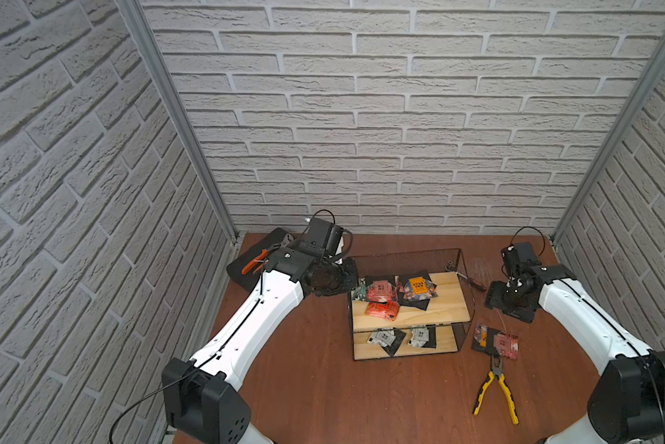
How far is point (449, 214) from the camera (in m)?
1.20
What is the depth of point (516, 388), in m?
0.88
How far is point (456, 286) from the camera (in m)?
0.88
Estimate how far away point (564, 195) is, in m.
1.14
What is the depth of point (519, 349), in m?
0.96
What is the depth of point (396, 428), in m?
0.82
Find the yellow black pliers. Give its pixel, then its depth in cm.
(496, 361), 92.3 cm
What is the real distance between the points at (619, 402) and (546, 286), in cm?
21.3
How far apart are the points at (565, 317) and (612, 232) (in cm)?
58.3
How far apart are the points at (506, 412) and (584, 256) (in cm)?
59.5
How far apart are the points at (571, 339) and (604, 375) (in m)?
0.57
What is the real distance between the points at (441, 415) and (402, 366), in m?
0.16
